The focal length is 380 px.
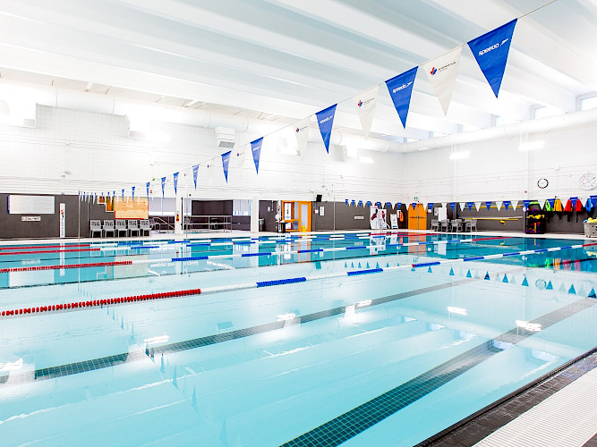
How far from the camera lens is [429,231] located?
2165 centimetres

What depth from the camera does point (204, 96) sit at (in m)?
11.6

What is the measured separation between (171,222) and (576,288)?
21.6m

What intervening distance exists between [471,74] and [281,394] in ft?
35.1

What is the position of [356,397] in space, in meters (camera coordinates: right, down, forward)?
(0.34, 1.02, 2.23)

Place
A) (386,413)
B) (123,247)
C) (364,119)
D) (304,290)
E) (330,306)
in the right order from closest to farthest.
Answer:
1. (386,413)
2. (330,306)
3. (304,290)
4. (364,119)
5. (123,247)

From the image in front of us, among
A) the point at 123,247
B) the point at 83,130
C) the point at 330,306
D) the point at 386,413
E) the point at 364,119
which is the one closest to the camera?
the point at 386,413

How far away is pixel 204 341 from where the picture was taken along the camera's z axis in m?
3.14

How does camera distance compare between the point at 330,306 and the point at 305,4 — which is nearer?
the point at 330,306

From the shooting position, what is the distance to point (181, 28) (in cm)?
805

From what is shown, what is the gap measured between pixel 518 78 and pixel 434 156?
1038 cm

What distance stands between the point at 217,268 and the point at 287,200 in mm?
12591

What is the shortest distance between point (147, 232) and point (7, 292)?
11.3 metres

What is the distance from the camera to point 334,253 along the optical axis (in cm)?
1020

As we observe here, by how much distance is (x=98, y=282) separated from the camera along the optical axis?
18.6 ft

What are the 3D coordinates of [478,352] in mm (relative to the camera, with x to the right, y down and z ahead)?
(1364, 987, 2956)

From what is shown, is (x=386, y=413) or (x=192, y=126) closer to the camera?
(x=386, y=413)

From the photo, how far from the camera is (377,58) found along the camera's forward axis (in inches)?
387

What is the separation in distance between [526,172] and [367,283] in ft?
51.9

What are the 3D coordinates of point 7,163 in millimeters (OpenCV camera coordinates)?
(-10251, -2124, 12658)

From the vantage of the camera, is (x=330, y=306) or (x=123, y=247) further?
(x=123, y=247)

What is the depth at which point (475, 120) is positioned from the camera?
54.3ft

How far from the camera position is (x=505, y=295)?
503 centimetres
